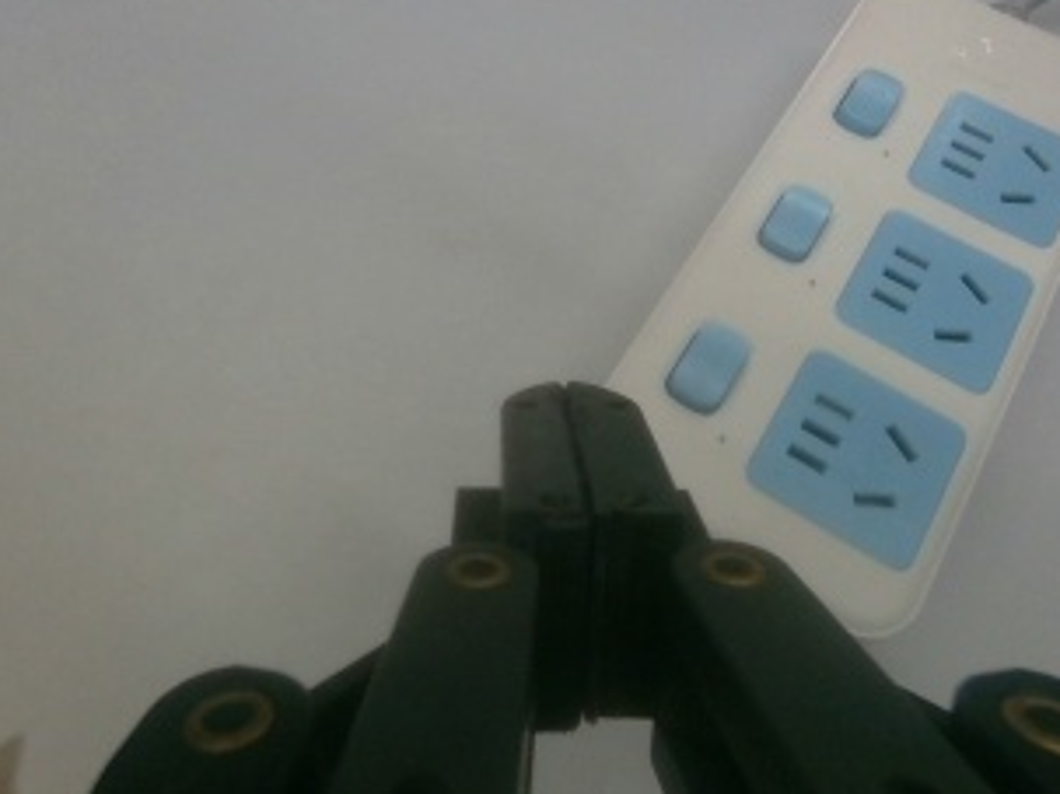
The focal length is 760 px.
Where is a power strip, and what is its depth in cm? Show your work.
Position in the image: (823, 362)
Opposite edges: (713, 226), (1023, 364)
Size in pixels = sqrt((1023 - 713)**2 + (364 - 226)**2) = 339 px
Physical size ~ 6.9 cm
Depth = focal length * physical size / size in pixels = 760 * 6.9 / 339 = 15.5 cm
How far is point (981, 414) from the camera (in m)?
0.150
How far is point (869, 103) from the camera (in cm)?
18.1
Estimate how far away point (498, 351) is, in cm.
18.7
